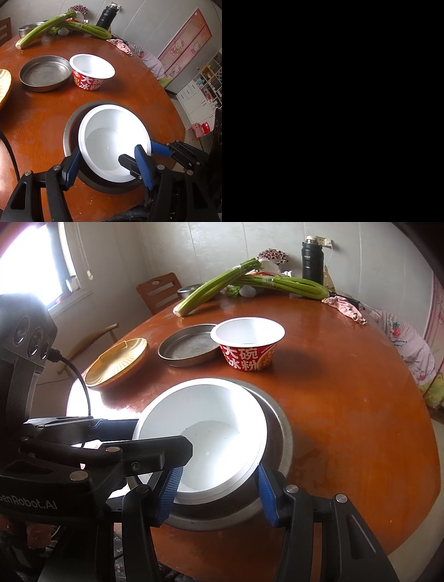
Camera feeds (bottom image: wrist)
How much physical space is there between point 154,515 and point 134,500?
11 mm

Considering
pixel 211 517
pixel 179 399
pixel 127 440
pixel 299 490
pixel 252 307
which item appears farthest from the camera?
pixel 252 307

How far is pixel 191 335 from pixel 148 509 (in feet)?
1.165

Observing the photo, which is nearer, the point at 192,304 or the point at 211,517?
the point at 211,517

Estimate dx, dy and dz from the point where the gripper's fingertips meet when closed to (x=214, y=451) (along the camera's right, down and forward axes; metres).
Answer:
(-0.005, -0.001, 0.020)

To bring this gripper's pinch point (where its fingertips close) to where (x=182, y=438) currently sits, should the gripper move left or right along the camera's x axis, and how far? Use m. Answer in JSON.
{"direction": "left", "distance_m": 0.022}

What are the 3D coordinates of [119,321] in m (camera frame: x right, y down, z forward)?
(-0.741, -0.677, 0.996)

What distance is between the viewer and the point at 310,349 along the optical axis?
267 mm

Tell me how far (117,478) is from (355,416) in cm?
24.6

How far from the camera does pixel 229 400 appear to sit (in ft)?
0.489

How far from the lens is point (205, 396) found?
0.516 feet

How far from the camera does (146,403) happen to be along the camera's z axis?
0.783ft

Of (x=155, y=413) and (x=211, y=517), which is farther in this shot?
(x=155, y=413)

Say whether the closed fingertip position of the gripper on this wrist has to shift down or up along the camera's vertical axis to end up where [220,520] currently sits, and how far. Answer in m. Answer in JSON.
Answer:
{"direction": "down", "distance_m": 0.033}

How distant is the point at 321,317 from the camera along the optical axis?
36.6cm

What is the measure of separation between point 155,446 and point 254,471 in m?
0.059

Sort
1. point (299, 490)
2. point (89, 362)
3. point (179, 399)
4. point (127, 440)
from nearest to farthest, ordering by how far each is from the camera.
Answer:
point (299, 490), point (127, 440), point (179, 399), point (89, 362)

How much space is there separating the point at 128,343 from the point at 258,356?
0.954 ft

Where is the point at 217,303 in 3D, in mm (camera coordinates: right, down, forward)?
(-4, -380, 512)

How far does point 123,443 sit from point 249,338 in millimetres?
269

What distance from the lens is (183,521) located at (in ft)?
0.312

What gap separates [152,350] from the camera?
13.76 inches

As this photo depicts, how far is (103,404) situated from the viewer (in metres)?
0.258

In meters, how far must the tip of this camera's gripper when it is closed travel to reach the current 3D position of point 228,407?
0.048

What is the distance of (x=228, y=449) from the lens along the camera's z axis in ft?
0.479

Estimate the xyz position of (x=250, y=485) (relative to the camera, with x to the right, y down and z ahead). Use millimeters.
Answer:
(20, 47, 102)

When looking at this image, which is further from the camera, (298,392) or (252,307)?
(252,307)
